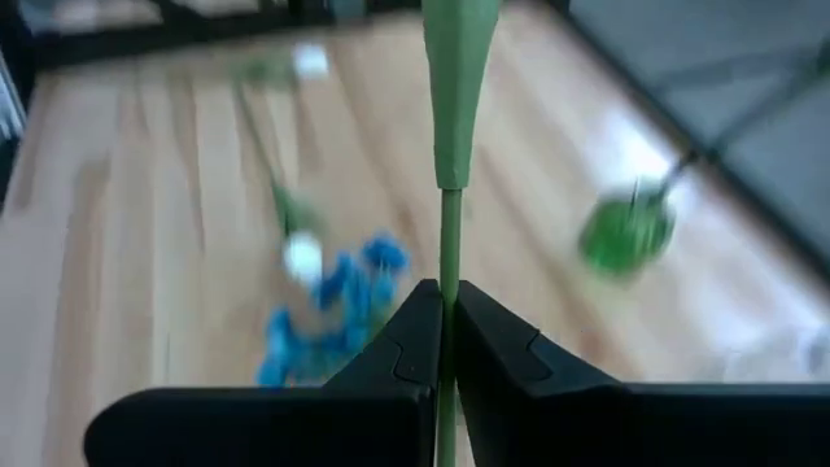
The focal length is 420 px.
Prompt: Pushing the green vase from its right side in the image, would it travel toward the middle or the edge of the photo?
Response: the middle

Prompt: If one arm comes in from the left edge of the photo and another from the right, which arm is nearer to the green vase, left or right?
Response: right

